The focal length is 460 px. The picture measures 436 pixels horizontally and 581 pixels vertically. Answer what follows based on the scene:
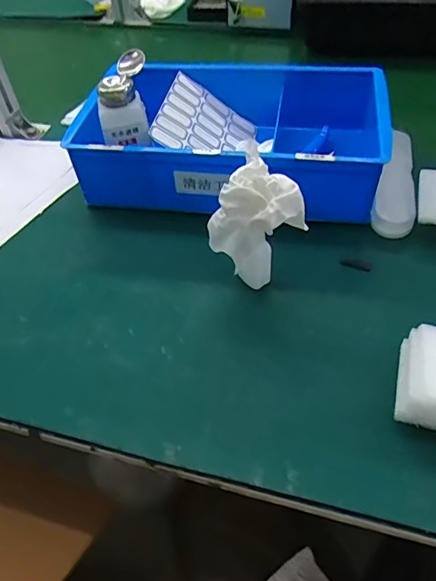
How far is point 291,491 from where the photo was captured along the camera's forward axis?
13.54 inches

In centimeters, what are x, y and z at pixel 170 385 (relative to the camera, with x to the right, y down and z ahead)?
(-4.1, 8.4, 40.8)

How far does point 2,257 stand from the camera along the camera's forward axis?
511mm

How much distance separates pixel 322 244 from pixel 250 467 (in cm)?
24.1

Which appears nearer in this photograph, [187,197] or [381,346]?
[381,346]

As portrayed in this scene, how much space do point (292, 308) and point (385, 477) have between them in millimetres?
166

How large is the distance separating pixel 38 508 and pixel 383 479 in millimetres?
376

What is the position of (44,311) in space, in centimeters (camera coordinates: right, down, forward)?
(-17.3, 2.1, 46.5)

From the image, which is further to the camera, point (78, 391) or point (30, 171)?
point (30, 171)

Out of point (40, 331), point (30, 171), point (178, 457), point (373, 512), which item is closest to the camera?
point (373, 512)

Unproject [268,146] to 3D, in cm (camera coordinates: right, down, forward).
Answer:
(6.0, -17.0, 54.8)

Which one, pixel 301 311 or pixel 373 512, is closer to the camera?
pixel 373 512

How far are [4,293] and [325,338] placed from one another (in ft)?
1.073

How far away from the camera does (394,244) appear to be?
0.495m

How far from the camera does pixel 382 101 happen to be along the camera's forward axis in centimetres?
50.6

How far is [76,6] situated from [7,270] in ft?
2.470

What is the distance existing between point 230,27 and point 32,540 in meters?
0.804

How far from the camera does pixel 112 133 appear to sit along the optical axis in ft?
1.671

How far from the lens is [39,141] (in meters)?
0.640

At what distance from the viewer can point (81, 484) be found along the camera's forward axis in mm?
540

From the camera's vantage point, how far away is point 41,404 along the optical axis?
0.398 meters

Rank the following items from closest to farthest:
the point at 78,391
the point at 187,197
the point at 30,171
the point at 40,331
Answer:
the point at 78,391 < the point at 40,331 < the point at 187,197 < the point at 30,171

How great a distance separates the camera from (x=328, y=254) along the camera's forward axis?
0.480 m
